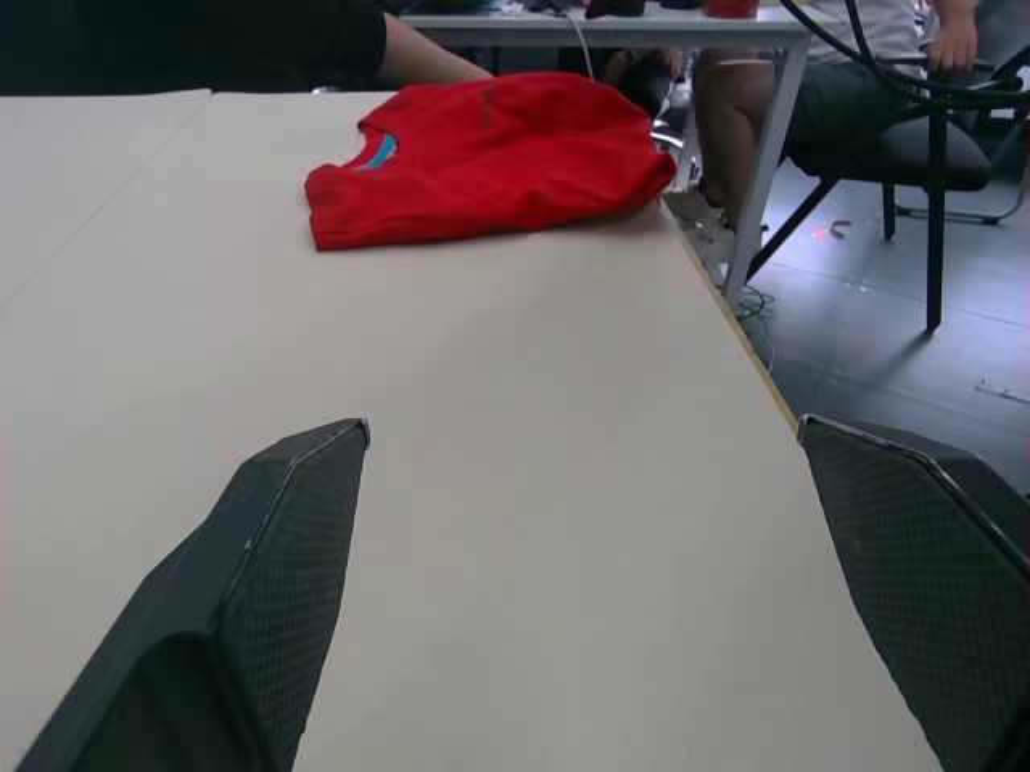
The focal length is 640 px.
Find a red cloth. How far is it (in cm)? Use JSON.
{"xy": [535, 151], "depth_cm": 46.6}
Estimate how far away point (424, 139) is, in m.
0.493
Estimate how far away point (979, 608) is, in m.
0.063
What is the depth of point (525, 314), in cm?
32.4
